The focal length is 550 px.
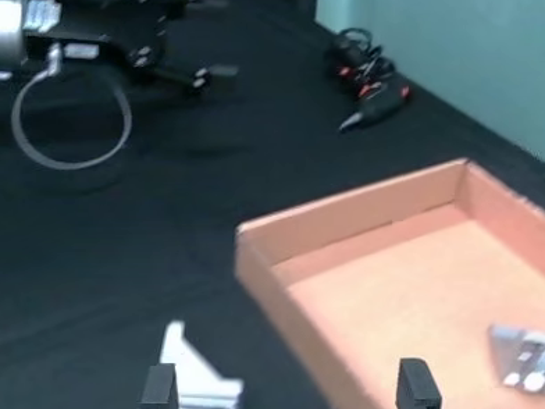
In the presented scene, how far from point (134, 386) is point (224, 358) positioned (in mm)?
52

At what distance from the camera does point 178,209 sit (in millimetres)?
413

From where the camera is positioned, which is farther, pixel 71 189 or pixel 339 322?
pixel 71 189

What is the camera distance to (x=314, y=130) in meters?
0.528

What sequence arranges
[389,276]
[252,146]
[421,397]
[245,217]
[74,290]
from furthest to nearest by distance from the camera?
[252,146]
[245,217]
[389,276]
[74,290]
[421,397]

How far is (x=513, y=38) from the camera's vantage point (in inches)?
32.28

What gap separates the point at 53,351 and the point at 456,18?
829 millimetres

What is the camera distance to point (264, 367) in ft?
1.018

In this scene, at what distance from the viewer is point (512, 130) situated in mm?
863

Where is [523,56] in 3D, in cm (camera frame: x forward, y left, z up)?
(81.4, -36.9, 21.9)

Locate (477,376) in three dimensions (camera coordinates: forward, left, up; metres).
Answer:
(0.320, -0.117, -0.098)

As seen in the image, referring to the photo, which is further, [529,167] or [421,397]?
[529,167]

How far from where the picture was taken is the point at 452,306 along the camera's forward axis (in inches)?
14.18

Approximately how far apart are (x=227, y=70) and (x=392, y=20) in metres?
0.741

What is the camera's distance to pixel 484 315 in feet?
1.174

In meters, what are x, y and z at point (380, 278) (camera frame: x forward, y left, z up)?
(0.374, -0.072, -0.050)

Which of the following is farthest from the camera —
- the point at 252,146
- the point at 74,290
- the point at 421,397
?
the point at 252,146

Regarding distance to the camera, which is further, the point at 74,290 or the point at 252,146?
the point at 252,146

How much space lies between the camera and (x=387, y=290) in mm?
366

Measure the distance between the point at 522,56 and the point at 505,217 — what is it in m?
0.505

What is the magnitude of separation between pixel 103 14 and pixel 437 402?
34.2 cm

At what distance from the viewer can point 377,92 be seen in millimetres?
549

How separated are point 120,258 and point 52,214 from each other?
0.070 meters
